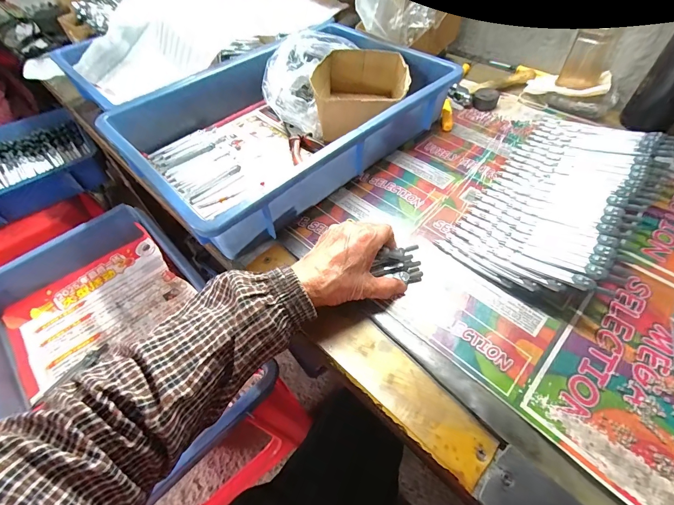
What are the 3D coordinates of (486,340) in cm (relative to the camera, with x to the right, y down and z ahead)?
(14.1, 8.3, 31.3)

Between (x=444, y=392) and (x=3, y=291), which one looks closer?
(x=444, y=392)

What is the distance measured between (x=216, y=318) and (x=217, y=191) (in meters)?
0.232

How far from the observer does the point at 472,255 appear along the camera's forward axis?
1.193ft

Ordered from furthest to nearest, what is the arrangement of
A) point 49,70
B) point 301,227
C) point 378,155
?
point 49,70 > point 378,155 > point 301,227

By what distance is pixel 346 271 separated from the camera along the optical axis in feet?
0.976

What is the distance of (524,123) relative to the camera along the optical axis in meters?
0.521

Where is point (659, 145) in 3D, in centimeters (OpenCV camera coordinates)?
(40.1, -13.3, 41.3)

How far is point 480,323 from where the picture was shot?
32.5cm

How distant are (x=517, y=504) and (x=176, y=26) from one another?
85.1 cm

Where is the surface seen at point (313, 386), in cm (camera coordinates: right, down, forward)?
(-6.5, 37.1, 91.7)

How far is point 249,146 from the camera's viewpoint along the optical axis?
1.675 ft

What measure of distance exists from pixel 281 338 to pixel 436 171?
317 mm

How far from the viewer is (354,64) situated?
0.536 meters

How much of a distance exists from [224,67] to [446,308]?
49.1 cm

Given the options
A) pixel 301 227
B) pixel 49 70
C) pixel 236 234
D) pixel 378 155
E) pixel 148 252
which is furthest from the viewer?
pixel 49 70

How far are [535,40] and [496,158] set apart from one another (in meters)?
0.270

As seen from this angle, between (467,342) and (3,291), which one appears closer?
(467,342)

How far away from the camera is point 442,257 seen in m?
0.373

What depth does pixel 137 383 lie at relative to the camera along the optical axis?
0.241 metres

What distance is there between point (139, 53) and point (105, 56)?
0.060 metres

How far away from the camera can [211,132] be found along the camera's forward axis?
51.9cm

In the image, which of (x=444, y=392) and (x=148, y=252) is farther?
(x=148, y=252)
